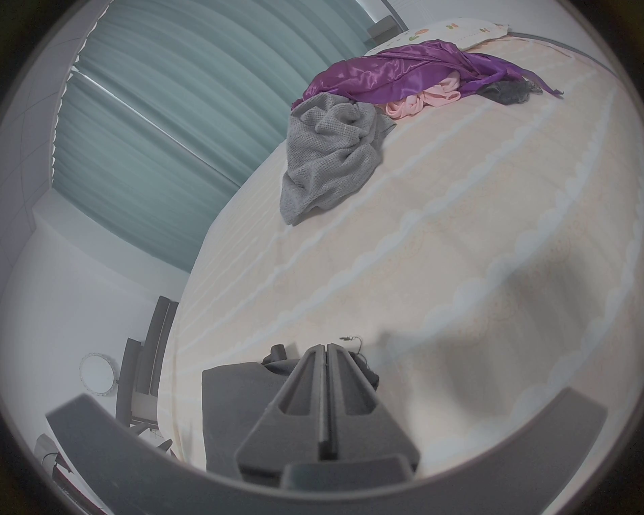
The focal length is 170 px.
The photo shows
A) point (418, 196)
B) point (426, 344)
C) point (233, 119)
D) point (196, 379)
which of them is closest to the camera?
point (426, 344)

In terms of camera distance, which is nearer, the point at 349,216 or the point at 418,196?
the point at 418,196

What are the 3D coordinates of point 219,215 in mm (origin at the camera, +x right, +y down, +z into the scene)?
(-802, -326, 1232)

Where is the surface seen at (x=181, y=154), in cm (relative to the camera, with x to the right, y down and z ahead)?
(-117.2, -85.6, 107.8)

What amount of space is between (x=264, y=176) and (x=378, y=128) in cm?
60.6

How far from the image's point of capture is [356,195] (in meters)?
0.212

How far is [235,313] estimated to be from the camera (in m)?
0.286

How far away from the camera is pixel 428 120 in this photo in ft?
0.625

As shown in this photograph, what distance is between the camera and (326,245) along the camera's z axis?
0.206 metres

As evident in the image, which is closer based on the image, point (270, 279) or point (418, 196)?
point (418, 196)

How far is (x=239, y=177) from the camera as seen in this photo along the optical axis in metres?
1.355

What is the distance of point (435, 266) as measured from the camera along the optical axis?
11.4cm

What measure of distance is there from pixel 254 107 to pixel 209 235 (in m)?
0.990

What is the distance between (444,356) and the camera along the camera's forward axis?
8.6 cm

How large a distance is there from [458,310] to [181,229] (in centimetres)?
228.3

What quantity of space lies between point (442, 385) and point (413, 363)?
0.023 metres

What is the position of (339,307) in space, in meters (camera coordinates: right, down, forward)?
(0.016, 0.045, 0.155)

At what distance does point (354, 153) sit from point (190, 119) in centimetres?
155.5

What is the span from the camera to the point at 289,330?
18.2 centimetres

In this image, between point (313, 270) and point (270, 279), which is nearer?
point (313, 270)

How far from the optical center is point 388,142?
0.227 m

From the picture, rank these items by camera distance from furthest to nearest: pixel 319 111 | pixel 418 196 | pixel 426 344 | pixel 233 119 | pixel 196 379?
pixel 233 119 → pixel 196 379 → pixel 319 111 → pixel 418 196 → pixel 426 344

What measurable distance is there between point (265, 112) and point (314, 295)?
1.437 metres
